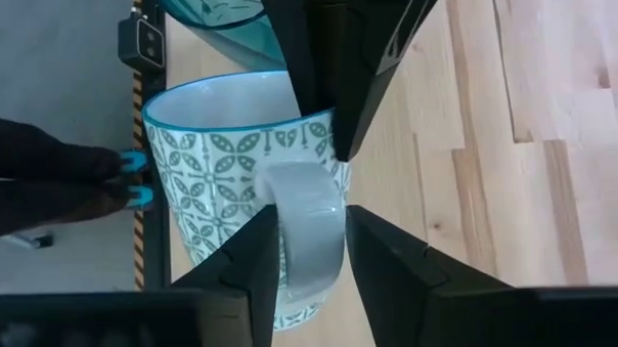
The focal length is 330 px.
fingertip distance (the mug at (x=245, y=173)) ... 3.1 cm
